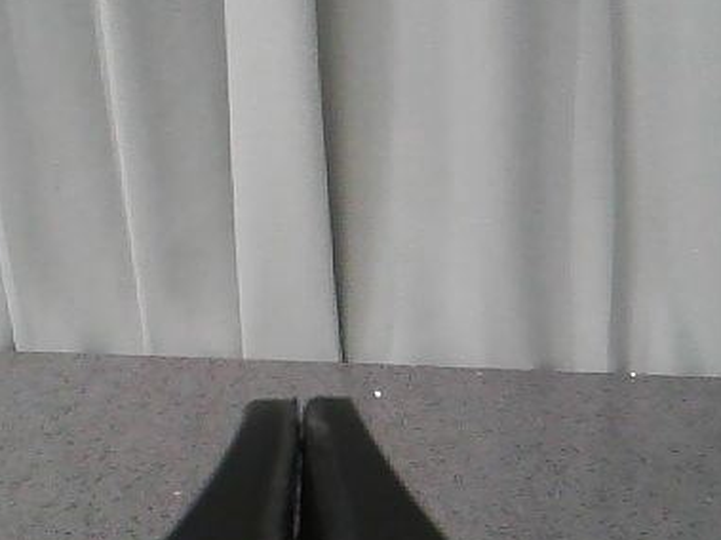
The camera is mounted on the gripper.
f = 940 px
(1) Is the spot at (42, 84) nearer the camera than the spot at (396, 520), or is it the reverse?
A. the spot at (42, 84) B. the spot at (396, 520)
Solution: B
(2) Compute the depth of the spot at (299, 449) in camera coordinates.
A. 102mm B. 44mm C. 67mm D. 29mm
Solution: A
(3) What's the distance from my viewpoint to the spot at (596, 204)?
A. 1582mm B. 1114mm C. 785mm D. 553mm
Solution: C
(4) What's the distance from my viewpoint to the spot at (506, 356)?
A. 7937mm B. 843mm C. 1780mm D. 3759mm
Solution: B
(5) How far is the spot at (598, 244) from me, looking through this camera?
A. 3131mm B. 1983mm C. 796mm D. 1257mm
Solution: C
(6) Quick one: depth of the spot at (118, 350)?
A. 1933mm B. 8847mm C. 4136mm D. 904mm
Solution: D
